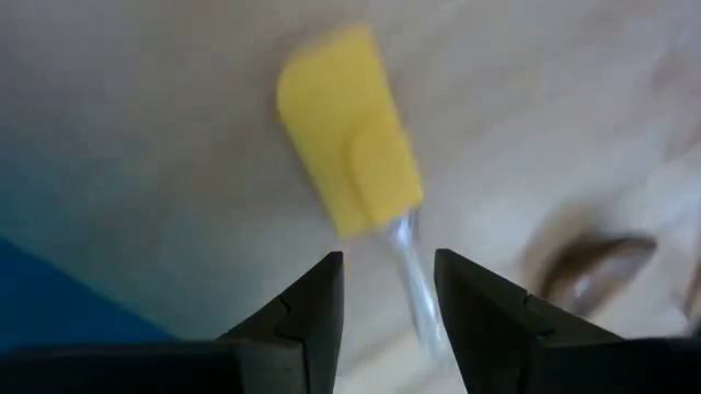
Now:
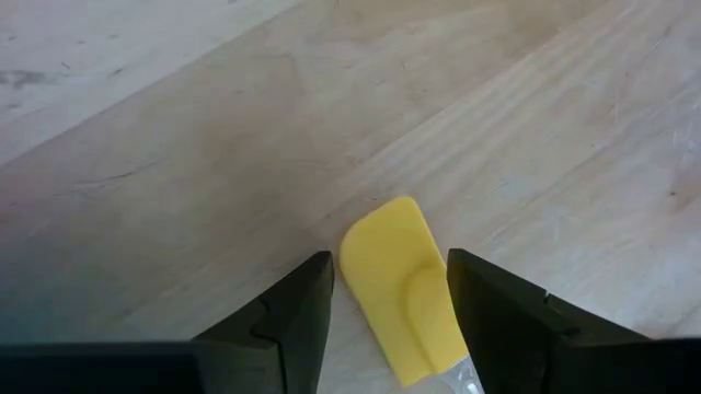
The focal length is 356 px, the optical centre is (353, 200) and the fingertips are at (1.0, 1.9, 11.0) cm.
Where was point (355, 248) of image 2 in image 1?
[295, 91]
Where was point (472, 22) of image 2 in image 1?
out of view
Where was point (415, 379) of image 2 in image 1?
[353, 231]
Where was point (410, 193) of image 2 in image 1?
[364, 24]
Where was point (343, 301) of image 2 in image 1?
[276, 137]
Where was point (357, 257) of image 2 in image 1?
[297, 103]
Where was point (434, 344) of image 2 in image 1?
[373, 194]
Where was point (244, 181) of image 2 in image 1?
out of view
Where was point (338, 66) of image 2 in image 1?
out of view
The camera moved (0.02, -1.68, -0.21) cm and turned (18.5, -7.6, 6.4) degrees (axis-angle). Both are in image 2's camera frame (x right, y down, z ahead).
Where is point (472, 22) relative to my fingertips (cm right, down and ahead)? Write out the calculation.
Same point in image 1: out of view, so can't triangulate
Depth ≈ 10.5 cm
Right of the camera = (x - centre x) · depth / focal length = (472 - 353) · 10.5 / 356 = 3.5 cm
Down from the camera = (y - centre y) · depth / focal length = (22 - 200) · 10.5 / 356 = -5.2 cm
From the fingertips = (right, down, depth) - fingertips = (3.5, -5.2, 10.5) - (1.0, 1.9, 11.0) = (2.5, -7.1, -0.5) cm
If I closed now, would that point be between the fingertips? no
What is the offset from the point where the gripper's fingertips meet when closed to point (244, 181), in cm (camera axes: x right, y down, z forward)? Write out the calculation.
Same point in image 1: out of view, so can't triangulate
Depth ≈ 9.3 cm
Right of the camera = (x - centre x) · depth / focal length = (244 - 353) · 9.3 / 356 = -2.8 cm
Down from the camera = (y - centre y) · depth / focal length = (181 - 200) · 9.3 / 356 = -0.5 cm
From the fingertips = (right, down, depth) - fingertips = (-2.8, -0.5, 9.3) - (1.0, 1.9, 11.0) = (-3.8, -2.4, -1.7) cm
If I closed now, would that point be between the fingertips? no
